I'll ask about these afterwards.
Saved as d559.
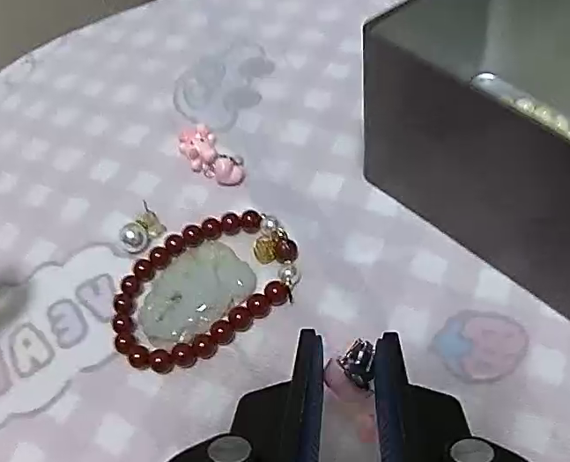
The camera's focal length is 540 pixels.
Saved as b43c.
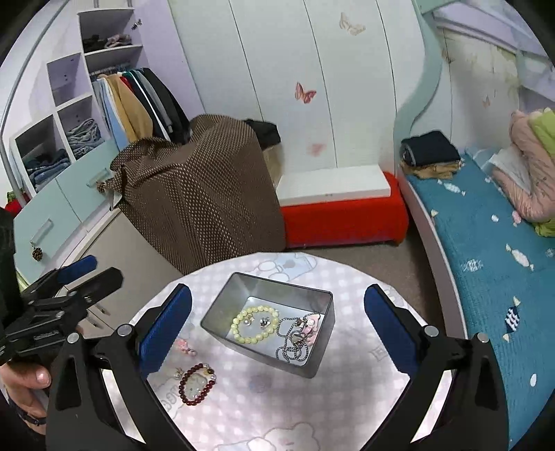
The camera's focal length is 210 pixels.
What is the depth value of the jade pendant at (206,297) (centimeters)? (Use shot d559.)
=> The depth is 18.3 cm.
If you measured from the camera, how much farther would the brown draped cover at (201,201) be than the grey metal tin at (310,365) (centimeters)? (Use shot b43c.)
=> Close to 46.6 cm.
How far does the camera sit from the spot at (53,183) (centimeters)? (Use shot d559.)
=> That's 23.6 cm.
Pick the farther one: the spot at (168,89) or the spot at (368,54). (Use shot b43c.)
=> That would be the spot at (168,89).
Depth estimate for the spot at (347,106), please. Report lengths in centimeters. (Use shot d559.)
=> About 24.4 cm.
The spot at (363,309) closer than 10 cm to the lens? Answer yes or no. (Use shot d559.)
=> no
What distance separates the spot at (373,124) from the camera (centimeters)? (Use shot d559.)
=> 19.0 cm or so.
